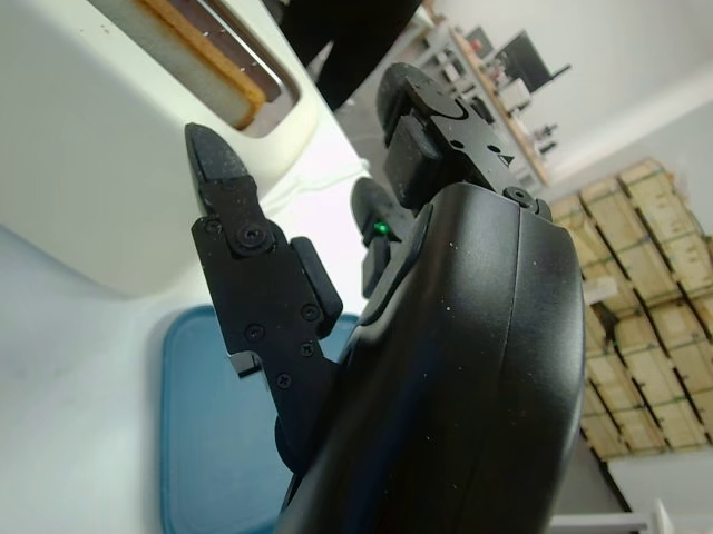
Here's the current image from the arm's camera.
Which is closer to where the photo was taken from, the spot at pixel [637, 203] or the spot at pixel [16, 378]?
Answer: The closer one is the spot at pixel [16, 378].
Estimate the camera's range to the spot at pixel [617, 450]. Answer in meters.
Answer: It's roughly 2.75 meters from the lens.
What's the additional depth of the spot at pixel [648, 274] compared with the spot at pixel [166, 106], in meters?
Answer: Close to 2.31 meters.
